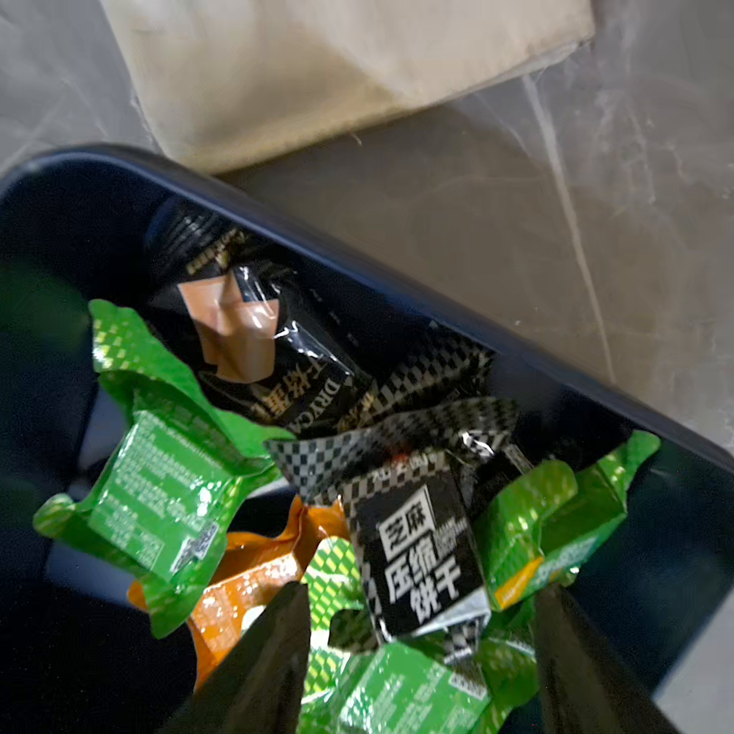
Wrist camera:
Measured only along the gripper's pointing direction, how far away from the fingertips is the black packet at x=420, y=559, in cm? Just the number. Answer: 1.7
